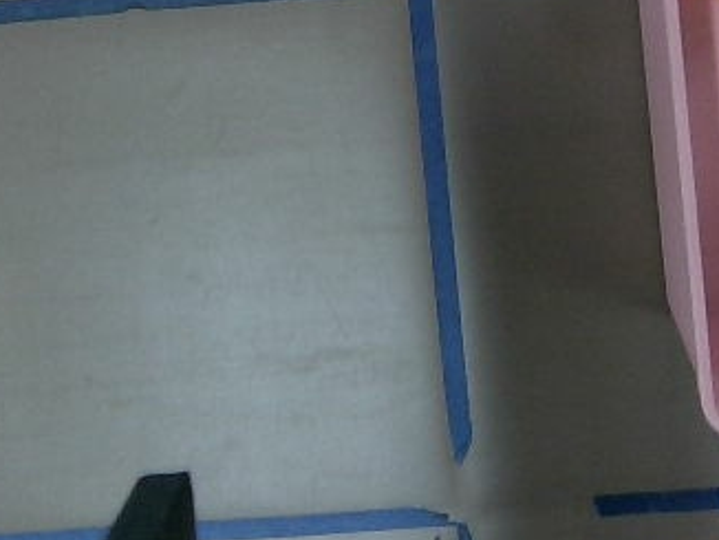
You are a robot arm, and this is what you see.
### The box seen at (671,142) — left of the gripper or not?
No.

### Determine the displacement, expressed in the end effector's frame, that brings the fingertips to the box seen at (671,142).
Right 6.9 cm / up 2.7 cm / forward 20.3 cm.

